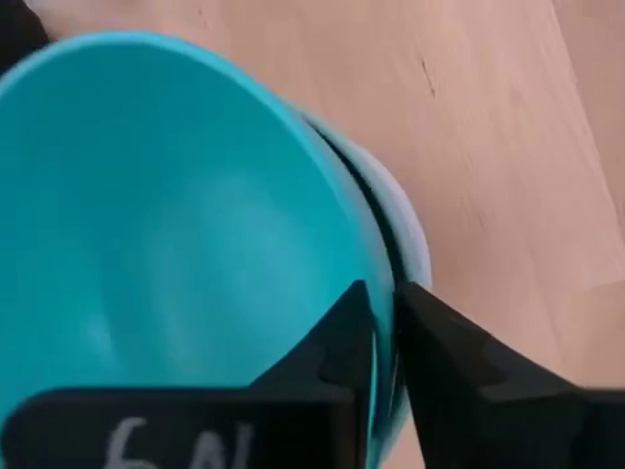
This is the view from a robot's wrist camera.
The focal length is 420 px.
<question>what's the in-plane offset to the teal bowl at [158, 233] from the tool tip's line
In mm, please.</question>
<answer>81 millimetres left, then 1 millimetre up.</answer>
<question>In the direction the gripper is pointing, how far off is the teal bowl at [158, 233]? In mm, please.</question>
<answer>49 millimetres.</answer>
